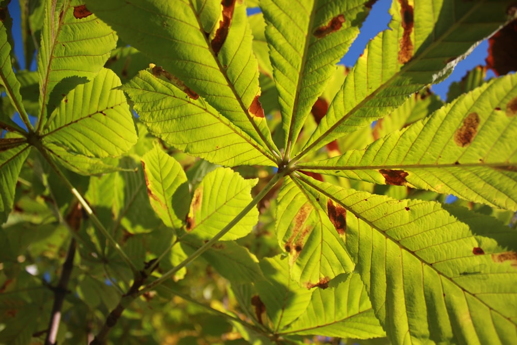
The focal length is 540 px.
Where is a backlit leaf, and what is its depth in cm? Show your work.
Location: (311, 236)
Edges: (286, 177), (328, 282)
Size in pixels = √((328 − 286)² + (282 − 177)²) = 113 px
Actual size ≈ 7.5 cm
Distance = focal length × actual size / size in pixels = 540 × 7.5 / 113 = 35.8 cm
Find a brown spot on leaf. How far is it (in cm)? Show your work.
Location: (173, 80)
Edges: (151, 65), (198, 97)
Size in pixels = √((198 − 151)² + (97 − 65)²) = 57 px
Actual size ≈ 3.4 cm
Distance = focal length × actual size / size in pixels = 540 × 3.4 / 57 = 32.2 cm
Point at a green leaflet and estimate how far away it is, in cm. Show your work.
Location: (191, 123)
Edges: (125, 84), (274, 164)
Size in pixels = √((274 − 125)² + (164 − 84)²) = 169 px
Actual size ≈ 10.2 cm
Distance = focal length × actual size / size in pixels = 540 × 10.2 / 169 = 32.6 cm
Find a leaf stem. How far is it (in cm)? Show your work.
Location: (216, 236)
Edges: (138, 294), (283, 176)
Size in pixels = √((283 − 138)² + (294 − 176)²) = 187 px
Actual size ≈ 12.1 cm
Distance = focal length × actual size / size in pixels = 540 × 12.1 / 187 = 34.9 cm
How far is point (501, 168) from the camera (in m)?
0.286
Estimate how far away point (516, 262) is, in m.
0.307
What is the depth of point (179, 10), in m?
0.280
